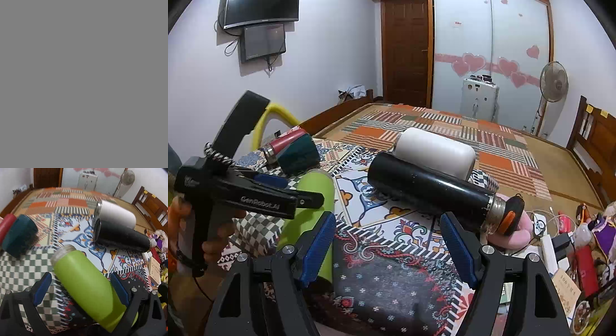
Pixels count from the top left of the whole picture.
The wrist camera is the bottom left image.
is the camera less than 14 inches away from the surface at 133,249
Yes.
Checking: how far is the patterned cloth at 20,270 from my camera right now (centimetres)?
Roughly 13.4 centimetres.
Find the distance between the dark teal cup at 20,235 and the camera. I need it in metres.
Roughly 0.120 metres.
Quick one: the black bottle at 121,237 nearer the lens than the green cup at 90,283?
No.
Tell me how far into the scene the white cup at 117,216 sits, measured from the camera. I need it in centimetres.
Roughly 19.4 centimetres.
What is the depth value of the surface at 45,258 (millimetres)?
Roughly 164 millimetres.
